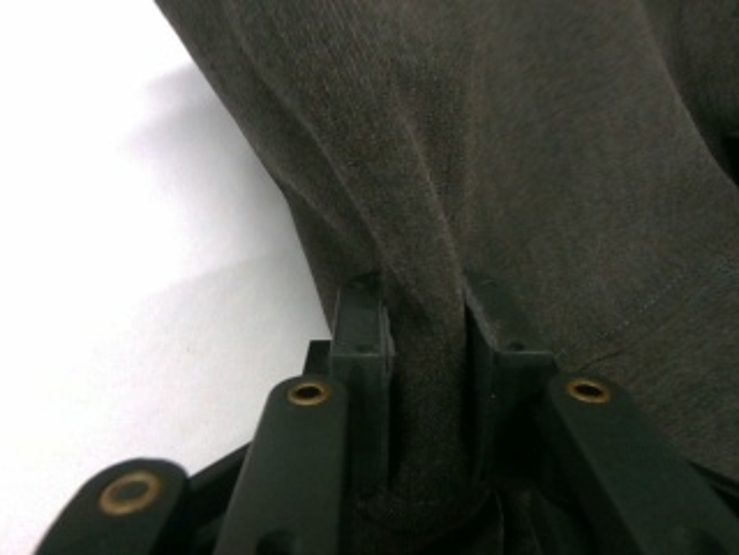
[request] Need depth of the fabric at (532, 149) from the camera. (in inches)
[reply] 6.2
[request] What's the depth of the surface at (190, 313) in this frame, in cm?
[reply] 13.9
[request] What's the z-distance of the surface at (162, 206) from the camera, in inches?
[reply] 5.7
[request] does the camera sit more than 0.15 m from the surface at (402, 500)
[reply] no
